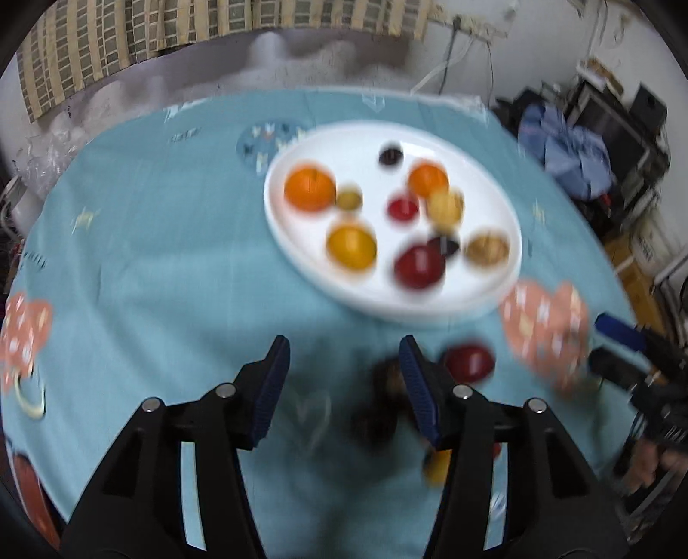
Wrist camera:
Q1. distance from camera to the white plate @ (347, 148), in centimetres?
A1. 28.2 centimetres

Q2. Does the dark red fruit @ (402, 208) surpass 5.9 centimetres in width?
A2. nope

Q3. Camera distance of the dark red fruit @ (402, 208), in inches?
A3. 8.9 inches

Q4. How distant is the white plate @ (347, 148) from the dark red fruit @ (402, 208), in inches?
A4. 4.5 inches

